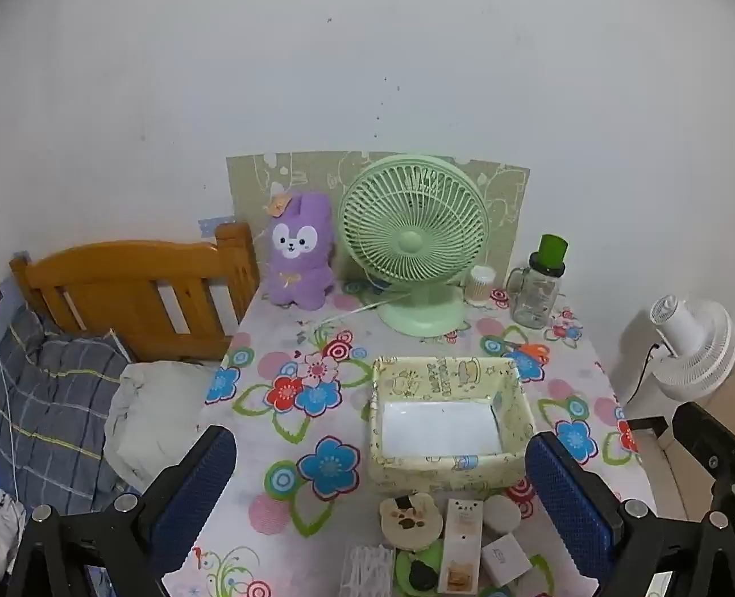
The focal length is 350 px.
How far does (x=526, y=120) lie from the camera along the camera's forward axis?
54.5 cm

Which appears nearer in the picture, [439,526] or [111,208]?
[439,526]

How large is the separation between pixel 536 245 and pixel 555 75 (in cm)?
37.4

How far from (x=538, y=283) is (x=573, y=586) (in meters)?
0.508

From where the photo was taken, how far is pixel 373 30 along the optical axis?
0.470 m

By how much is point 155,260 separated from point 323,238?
42.8 cm

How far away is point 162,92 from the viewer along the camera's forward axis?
20.64 inches

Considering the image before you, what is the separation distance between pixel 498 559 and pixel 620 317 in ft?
2.606

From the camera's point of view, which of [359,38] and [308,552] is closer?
[308,552]

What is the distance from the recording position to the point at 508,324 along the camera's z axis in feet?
2.158

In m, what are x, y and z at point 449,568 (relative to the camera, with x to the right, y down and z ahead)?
(0.087, 0.289, 0.286)

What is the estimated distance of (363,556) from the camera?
0.324 m

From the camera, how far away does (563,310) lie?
695mm

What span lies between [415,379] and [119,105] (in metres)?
0.810

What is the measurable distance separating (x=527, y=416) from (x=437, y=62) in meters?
0.574

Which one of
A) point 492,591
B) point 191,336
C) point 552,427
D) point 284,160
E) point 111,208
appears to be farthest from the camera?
point 191,336

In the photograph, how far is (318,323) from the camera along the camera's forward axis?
0.658 m

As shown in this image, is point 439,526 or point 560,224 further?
point 560,224

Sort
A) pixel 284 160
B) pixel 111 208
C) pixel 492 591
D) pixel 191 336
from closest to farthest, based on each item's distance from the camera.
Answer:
pixel 492 591, pixel 284 160, pixel 111 208, pixel 191 336

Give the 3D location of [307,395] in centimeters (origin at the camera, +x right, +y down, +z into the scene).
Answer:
(-9.4, 14.9, 52.3)

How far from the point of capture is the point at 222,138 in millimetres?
596

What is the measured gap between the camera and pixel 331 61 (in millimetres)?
508

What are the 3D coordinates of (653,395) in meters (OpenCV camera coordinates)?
(1.164, 0.364, 1.027)
